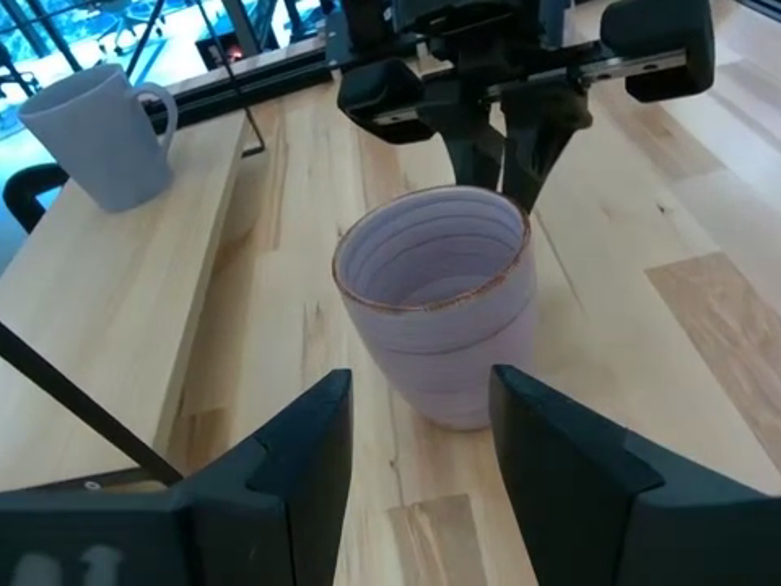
If a lamp at the camera lit two equally pale objects, which would get more light, the handle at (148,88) or the lilac mug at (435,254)?
A. the lilac mug
B. the handle
A. the lilac mug

False or true: from the camera, it is false that the lilac mug is left of the handle?
A. false
B. true
B. true

If this picture were rotated 180 degrees, would the handle end up to the right or left of the lilac mug?
A. left
B. right
B. right

Is the sign of range_to(the handle) minus range_to(the lilac mug) positive or negative?
A. positive
B. negative
A. positive

